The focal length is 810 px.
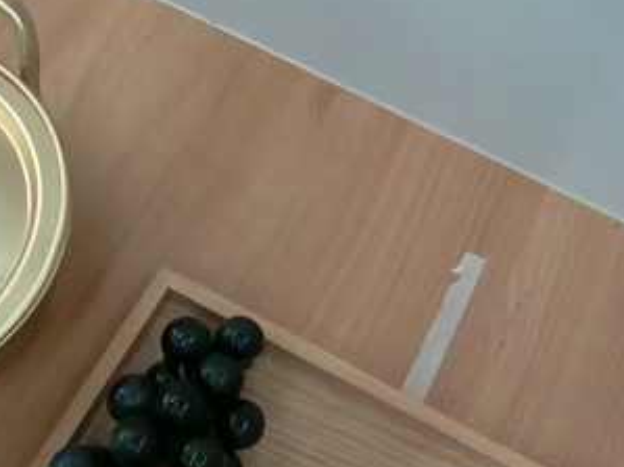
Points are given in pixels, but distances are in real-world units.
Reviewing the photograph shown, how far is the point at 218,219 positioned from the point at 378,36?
0.122m

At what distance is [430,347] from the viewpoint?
1.288 ft

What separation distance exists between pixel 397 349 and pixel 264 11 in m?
0.191

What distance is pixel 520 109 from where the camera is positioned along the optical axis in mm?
403

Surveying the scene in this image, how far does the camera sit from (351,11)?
0.405m

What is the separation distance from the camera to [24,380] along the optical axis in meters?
0.366

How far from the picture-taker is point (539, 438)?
0.377 metres

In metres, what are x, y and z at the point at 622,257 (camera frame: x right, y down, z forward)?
(0.164, 0.013, 0.425)

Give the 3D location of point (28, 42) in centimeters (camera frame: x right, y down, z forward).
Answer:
(-12.1, -8.1, 35.0)

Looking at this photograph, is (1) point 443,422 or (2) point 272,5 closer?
(1) point 443,422

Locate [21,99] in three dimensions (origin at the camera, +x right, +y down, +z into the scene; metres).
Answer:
(-0.122, -0.057, 0.346)

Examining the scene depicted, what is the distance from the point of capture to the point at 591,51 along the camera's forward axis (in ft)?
1.159

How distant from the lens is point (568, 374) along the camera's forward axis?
0.393 meters

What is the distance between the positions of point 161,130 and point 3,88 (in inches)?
3.91

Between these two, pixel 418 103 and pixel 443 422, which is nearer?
pixel 443 422

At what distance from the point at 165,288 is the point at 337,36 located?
0.160m

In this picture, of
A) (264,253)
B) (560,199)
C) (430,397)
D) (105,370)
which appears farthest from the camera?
(560,199)

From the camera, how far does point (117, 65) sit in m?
0.447

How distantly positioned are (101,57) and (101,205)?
91mm

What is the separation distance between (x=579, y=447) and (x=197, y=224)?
8.48 inches

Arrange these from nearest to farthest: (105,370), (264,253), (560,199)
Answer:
(105,370)
(264,253)
(560,199)

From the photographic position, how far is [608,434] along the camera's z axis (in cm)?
38.1

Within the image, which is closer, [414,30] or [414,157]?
[414,30]
